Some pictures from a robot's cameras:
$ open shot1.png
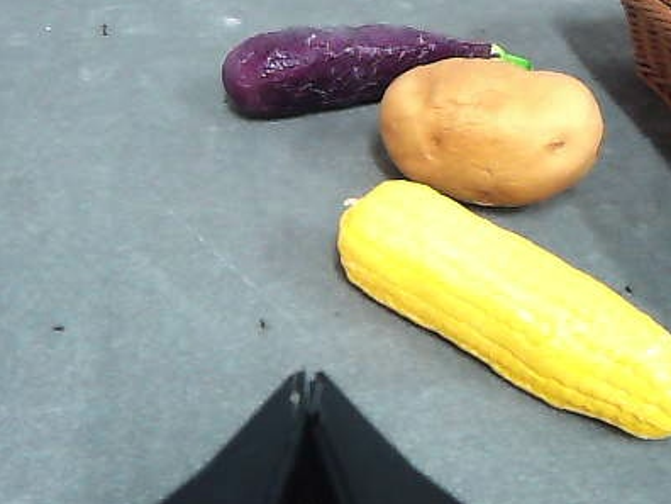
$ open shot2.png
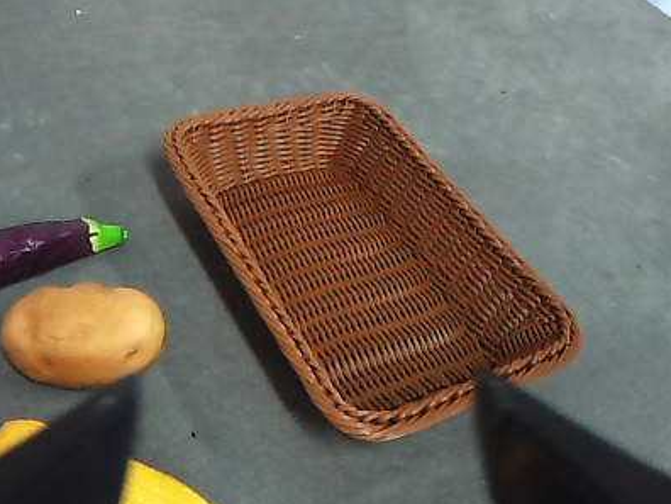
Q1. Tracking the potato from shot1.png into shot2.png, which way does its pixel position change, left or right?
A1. left

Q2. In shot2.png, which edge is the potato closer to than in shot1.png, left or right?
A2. left

